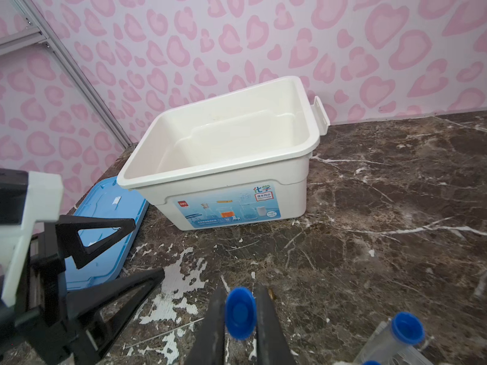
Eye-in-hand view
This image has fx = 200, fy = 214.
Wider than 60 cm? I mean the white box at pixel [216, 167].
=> no
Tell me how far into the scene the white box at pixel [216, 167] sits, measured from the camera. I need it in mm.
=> 280
